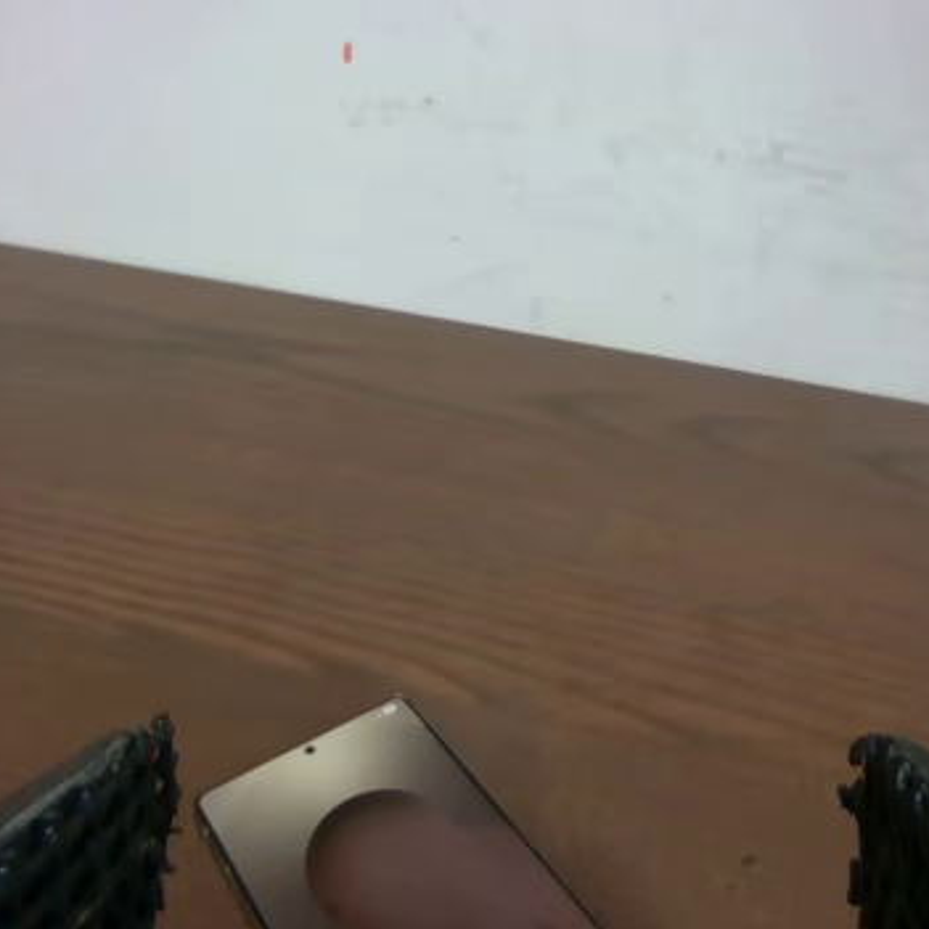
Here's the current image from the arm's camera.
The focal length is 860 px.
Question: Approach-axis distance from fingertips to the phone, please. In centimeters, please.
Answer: 11.1 cm

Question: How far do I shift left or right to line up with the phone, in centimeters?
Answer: Left: 4.7 cm

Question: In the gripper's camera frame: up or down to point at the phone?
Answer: Down

